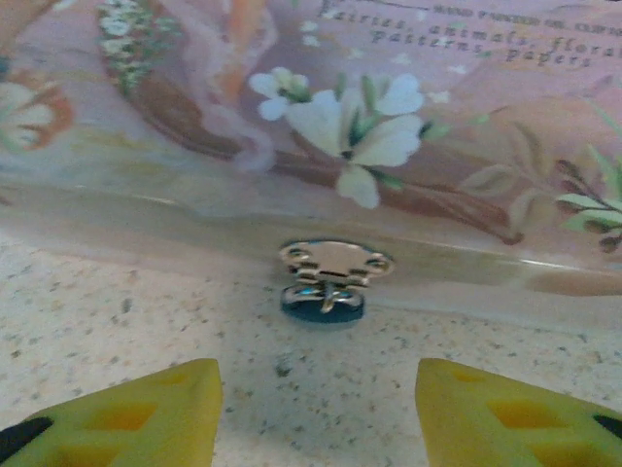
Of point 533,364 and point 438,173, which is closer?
point 438,173

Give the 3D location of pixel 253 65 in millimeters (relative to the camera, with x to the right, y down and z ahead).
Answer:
(-12, -36, 79)

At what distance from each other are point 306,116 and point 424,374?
63 millimetres

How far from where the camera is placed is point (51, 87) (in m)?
0.075

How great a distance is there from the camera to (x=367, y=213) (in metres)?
0.071

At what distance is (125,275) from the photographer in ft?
0.487

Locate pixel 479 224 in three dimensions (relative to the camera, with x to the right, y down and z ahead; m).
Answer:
(0.031, -0.002, 0.071)

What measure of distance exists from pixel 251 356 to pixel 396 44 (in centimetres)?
11.3

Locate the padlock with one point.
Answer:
(323, 300)

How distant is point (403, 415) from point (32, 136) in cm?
13.8

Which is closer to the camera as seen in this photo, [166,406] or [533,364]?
[166,406]

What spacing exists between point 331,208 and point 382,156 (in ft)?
0.049

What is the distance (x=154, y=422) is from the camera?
6.4cm

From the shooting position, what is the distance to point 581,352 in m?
0.148

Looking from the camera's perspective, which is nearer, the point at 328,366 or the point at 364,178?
the point at 364,178

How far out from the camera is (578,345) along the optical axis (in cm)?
14.9

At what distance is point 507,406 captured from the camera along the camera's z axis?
2.81 inches

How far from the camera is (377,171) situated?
2.87 inches

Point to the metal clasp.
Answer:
[335, 261]
